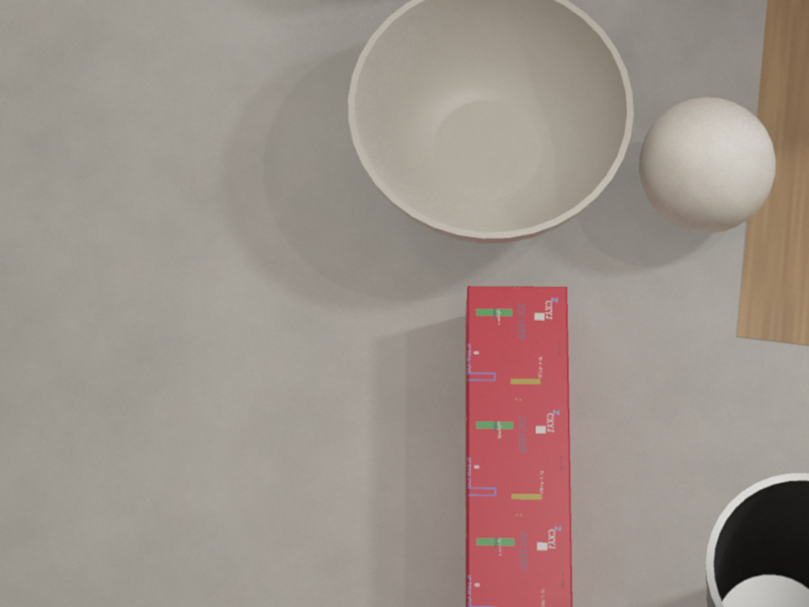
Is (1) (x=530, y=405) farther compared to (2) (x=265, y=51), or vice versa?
(2) (x=265, y=51)

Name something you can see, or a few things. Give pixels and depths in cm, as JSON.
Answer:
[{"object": "ball", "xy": [707, 164], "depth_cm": 120.2}]

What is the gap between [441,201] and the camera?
1255mm

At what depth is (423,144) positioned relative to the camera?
1.267m

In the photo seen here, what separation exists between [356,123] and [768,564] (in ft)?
0.893

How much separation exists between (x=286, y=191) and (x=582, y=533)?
0.708 ft

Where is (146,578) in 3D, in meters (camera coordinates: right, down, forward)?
(-0.116, 0.123, 1.196)

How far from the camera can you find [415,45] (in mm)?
1260

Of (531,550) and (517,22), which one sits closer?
(531,550)

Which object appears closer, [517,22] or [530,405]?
[530,405]

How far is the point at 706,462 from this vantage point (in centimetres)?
121.5

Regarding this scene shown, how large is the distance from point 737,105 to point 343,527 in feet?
0.865

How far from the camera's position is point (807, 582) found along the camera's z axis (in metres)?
1.186

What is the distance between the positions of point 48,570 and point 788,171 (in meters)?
0.393

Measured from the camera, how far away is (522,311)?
120.1 cm

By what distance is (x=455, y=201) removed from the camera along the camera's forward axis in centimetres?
125.6

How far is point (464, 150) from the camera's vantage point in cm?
126.7

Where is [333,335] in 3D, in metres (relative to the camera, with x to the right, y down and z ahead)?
(-0.033, 0.015, 1.237)
